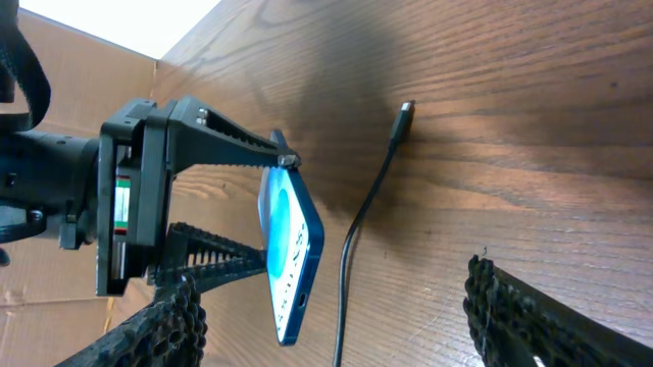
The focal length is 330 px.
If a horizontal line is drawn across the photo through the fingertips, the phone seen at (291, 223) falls above it.
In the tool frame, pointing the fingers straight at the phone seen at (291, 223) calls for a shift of 0.7 inches to the left and 0.8 inches down.
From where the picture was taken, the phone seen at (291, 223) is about 6.9 inches away.
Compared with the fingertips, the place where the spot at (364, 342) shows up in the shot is lower.
